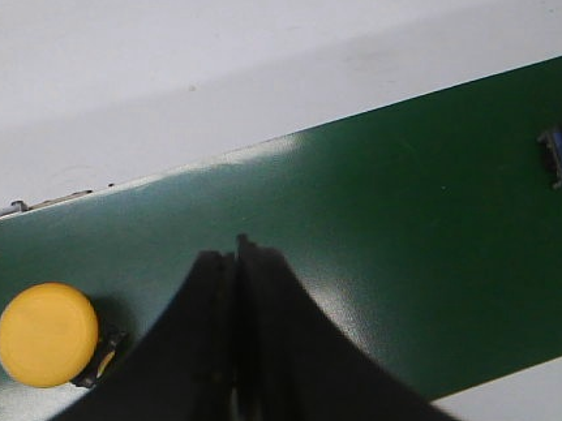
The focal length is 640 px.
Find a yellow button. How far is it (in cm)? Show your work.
Pixel: (47, 327)
Endpoints: (46, 283), (46, 386)
Size in the image = 386 - 283 = 103 px
True size ≈ 4.3 cm
Depth = focal length × true size / size in the image = 640 × 4.3 / 103 = 26.7 cm
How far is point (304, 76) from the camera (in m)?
0.429
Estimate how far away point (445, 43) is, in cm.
43.7
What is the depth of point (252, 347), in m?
0.096
